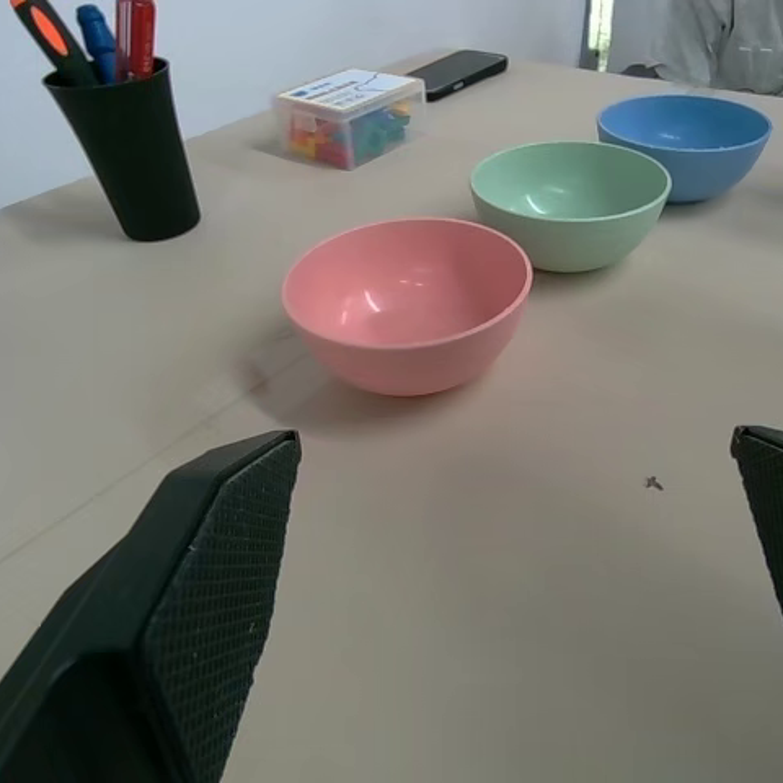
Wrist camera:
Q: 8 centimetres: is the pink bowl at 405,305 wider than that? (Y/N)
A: Y
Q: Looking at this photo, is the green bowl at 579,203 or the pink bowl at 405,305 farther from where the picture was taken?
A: the green bowl
